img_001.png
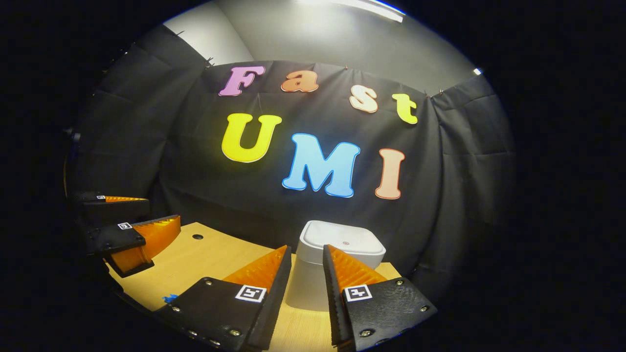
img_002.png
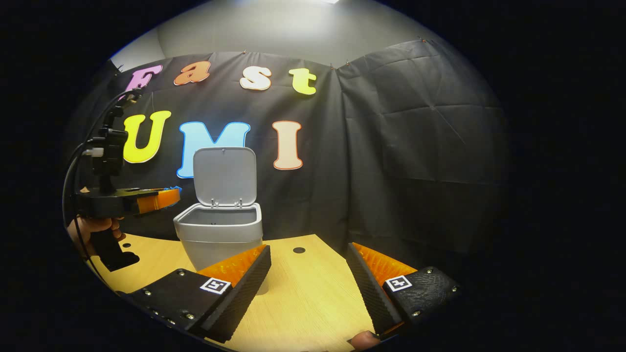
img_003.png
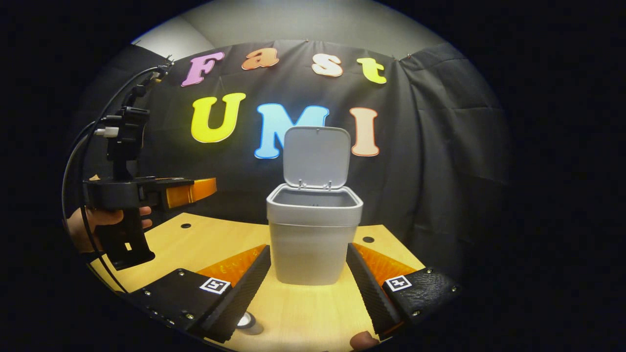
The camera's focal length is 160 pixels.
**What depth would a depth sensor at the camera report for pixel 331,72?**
676mm

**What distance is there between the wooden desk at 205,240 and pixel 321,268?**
471mm

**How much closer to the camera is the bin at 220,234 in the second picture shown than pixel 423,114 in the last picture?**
429mm

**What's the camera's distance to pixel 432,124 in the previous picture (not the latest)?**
552mm

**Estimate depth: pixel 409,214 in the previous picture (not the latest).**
684mm

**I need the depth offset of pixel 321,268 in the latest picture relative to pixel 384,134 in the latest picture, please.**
-418mm

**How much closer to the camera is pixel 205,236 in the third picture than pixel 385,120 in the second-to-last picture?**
248mm

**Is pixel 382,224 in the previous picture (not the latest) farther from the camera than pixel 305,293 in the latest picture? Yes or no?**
yes

